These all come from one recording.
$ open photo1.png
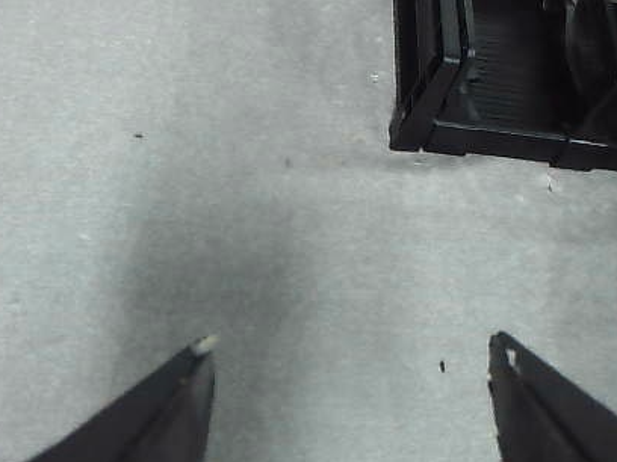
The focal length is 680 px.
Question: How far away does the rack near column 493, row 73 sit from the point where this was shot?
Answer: ~0.388m

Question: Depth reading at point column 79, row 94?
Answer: ~0.338m

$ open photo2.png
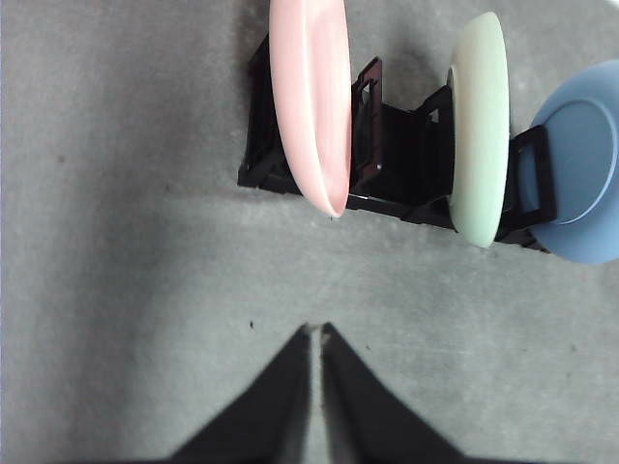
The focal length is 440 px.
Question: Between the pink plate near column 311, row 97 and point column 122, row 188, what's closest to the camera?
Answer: the pink plate near column 311, row 97

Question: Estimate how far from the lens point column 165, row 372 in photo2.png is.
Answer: ~0.309m

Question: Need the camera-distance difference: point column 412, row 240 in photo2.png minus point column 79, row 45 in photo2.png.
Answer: ~0.109m

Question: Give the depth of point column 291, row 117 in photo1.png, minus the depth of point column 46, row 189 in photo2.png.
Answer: 0.055m

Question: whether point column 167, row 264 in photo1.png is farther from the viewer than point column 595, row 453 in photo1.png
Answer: yep

